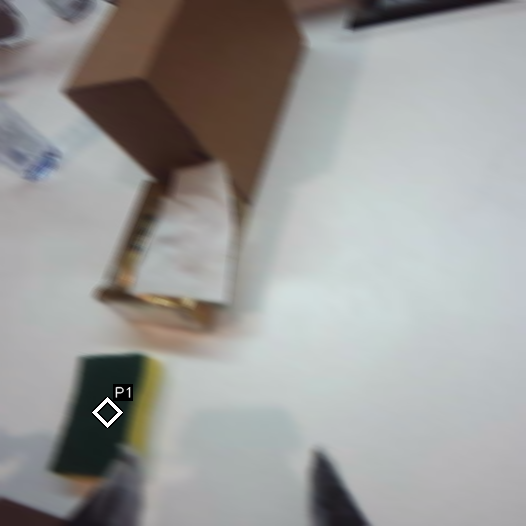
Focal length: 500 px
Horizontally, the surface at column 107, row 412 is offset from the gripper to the left.
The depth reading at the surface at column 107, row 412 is 42.4 centimeters.
